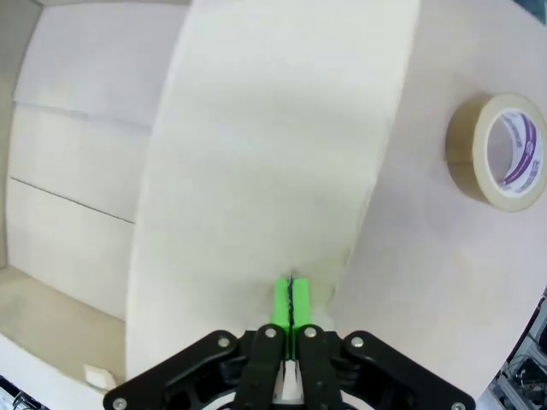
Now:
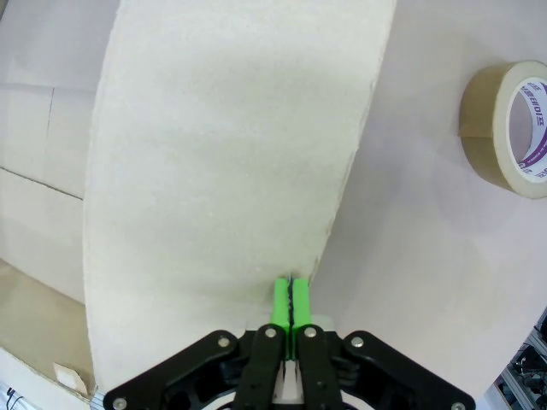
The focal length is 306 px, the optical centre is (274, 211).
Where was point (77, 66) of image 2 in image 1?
[110, 95]
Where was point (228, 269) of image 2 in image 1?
[261, 271]
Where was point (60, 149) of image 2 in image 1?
[92, 170]
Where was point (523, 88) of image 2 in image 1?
[502, 116]
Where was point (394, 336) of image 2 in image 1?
[393, 339]
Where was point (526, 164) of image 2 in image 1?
[506, 182]
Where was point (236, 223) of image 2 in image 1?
[269, 234]
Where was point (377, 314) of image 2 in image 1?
[377, 319]
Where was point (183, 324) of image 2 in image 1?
[219, 319]
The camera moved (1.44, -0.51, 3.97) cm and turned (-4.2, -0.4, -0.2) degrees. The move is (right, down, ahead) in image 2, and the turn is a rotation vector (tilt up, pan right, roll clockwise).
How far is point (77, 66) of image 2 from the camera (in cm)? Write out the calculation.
In image 1: (110, 95)
Lens distortion: too large to triangulate
Depth by eye ~ 20.6 cm
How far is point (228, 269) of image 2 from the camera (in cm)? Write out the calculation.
In image 1: (261, 271)
Lens distortion: small
Without the rotation = (261, 271) rotated by (4.2, 0.4, 0.2) degrees = (263, 248)
Shift in x = 263 - 228 = 35 px
Pixels from centre = 263 - 274 = -11 px
Depth = (focal length * move right - pixels from centre * move ahead) / shift = (306 * 1.44 - (-11) * 3.97) / 35 = (440.64 - (-43.67)) / 35 = 484.31 / 35 = 13.8 cm
